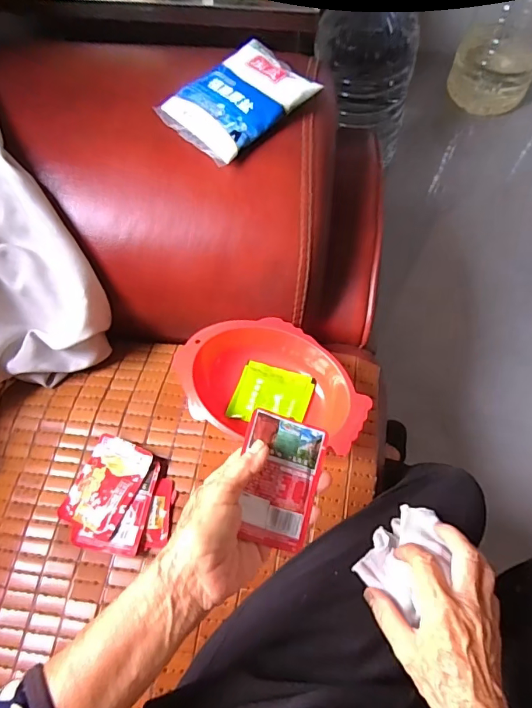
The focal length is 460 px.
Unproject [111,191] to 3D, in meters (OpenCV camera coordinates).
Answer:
(-0.177, -0.185, 0.527)

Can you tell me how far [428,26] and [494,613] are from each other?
1509 mm

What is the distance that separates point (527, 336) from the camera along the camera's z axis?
3.372 feet

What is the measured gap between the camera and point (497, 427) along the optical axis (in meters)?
0.993

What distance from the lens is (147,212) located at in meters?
0.523

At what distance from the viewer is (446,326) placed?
1.078 metres

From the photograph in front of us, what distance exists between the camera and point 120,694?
278 mm

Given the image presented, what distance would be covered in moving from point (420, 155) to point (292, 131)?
1.197m

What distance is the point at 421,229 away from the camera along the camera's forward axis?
1681 millimetres

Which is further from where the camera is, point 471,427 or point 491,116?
point 491,116

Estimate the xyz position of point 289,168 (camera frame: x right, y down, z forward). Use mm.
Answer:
(27, -211, 525)

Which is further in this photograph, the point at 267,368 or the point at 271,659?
the point at 267,368

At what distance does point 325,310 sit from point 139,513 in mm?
324

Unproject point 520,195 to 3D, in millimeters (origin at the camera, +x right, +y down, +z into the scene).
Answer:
(877, -546, 1595)

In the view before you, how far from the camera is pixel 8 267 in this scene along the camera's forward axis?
52.6 cm

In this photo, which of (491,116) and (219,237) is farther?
(491,116)

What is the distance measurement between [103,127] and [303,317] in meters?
0.322

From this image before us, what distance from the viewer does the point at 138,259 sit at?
0.529 m

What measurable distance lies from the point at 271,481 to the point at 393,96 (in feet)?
3.582

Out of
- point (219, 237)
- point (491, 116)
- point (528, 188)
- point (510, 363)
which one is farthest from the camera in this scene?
point (528, 188)

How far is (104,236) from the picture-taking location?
527 mm

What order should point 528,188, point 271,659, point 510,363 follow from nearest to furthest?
point 271,659
point 510,363
point 528,188

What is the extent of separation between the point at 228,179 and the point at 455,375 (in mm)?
758
